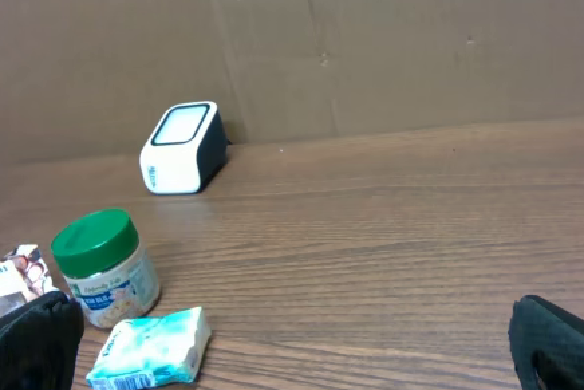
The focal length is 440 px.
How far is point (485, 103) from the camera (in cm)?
57.8
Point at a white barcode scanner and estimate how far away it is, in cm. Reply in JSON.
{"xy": [184, 152], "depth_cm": 56.3}
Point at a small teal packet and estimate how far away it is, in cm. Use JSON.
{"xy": [152, 353], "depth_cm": 30.1}
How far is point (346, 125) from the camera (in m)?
0.647
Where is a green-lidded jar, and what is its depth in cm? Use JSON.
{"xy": [98, 249], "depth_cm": 34.3}
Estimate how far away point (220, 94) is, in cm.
68.1
